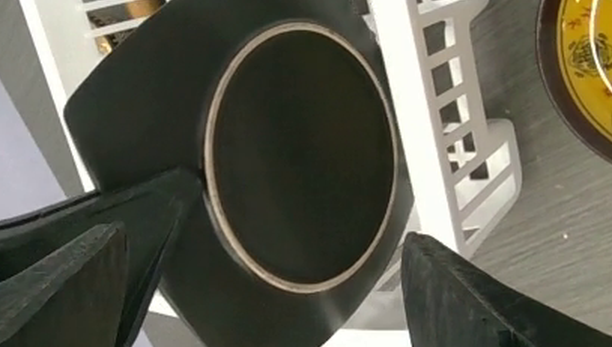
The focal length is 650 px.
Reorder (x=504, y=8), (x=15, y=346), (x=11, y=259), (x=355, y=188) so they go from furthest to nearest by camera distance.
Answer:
(x=504, y=8) → (x=355, y=188) → (x=11, y=259) → (x=15, y=346)

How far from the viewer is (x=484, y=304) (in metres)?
0.101

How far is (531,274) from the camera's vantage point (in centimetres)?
44.3

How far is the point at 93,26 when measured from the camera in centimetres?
49.8

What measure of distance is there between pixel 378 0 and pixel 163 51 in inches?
3.62

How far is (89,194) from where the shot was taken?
0.249m

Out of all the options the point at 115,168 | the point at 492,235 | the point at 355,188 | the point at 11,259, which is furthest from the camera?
the point at 492,235

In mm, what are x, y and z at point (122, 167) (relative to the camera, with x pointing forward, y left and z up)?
(255, 73, 2)

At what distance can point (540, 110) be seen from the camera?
399mm

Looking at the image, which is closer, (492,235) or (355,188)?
(355,188)

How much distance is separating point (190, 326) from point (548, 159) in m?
0.249

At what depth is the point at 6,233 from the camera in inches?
8.95

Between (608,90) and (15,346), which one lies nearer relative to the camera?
(15,346)

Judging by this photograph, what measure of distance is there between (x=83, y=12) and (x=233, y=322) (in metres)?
0.303

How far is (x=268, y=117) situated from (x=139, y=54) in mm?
59

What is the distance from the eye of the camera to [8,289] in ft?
0.339

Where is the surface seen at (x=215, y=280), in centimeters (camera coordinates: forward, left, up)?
(27.4, 3.9, -4.5)

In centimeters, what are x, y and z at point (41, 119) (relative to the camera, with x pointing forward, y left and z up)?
(82.0, 34.2, 7.0)

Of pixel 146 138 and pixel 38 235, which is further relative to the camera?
pixel 146 138

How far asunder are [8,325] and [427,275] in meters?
0.075

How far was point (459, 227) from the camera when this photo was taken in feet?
0.978

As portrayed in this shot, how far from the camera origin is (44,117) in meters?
0.814

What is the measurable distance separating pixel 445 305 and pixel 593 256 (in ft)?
1.099
